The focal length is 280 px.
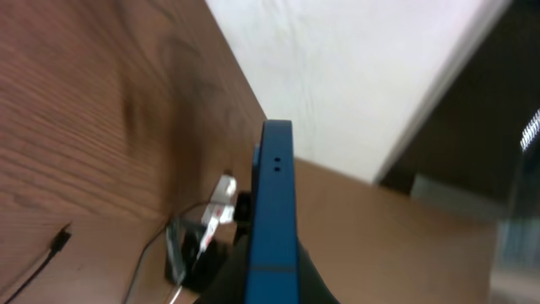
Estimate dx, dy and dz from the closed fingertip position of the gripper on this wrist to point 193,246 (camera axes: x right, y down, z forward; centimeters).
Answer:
(-8.5, 6.8, 20.3)

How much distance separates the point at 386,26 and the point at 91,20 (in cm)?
33.3

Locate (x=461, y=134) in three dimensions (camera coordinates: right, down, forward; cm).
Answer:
(43.0, -4.0, 61.8)

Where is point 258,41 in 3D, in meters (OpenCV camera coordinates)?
(-0.023, -0.193, 0.476)

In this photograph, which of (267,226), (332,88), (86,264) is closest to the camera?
(267,226)

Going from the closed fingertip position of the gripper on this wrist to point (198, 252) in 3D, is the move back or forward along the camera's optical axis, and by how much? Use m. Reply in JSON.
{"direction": "forward", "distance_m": 0.207}

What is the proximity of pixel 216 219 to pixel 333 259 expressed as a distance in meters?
0.499

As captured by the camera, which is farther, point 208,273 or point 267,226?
point 208,273

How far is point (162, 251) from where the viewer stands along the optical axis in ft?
1.834

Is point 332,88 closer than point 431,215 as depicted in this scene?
Yes

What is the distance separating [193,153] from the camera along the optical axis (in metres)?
0.544

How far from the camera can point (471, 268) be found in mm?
844

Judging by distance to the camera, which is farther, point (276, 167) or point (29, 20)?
point (29, 20)

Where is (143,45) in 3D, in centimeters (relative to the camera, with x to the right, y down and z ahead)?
(-16.7, -14.0, 35.5)

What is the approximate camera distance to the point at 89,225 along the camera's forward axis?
37.0 cm

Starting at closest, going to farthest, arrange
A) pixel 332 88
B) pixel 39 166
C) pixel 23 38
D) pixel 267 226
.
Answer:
pixel 267 226, pixel 23 38, pixel 39 166, pixel 332 88

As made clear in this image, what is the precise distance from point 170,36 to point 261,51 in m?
0.172

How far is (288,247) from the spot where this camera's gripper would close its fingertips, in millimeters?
25

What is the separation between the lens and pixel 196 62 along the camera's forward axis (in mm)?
462

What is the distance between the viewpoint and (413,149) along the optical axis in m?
0.777

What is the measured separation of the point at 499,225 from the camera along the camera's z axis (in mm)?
866

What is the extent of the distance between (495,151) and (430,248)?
16.11 inches

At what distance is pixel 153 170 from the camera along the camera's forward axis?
454mm

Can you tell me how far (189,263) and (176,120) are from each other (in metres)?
0.257

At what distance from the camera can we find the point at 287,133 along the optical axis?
0.362 feet

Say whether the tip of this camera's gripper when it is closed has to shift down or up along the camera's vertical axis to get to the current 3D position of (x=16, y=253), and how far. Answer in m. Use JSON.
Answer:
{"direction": "down", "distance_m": 0.077}

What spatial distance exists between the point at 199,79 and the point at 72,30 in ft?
0.736
